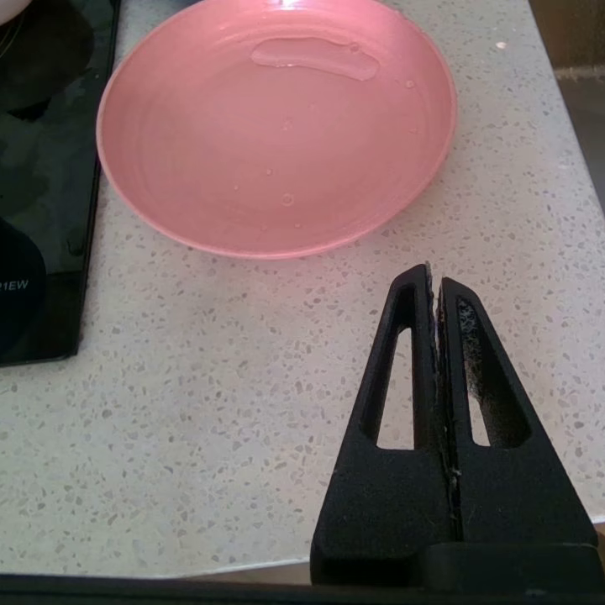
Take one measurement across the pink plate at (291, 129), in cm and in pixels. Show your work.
Real size ≈ 20.3 cm
Edge pixels: (97, 129), (453, 129)
Size in pixels = 453 - 97 = 356 px
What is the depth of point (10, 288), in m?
0.287
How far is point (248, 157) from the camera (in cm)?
33.3
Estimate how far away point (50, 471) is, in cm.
25.2
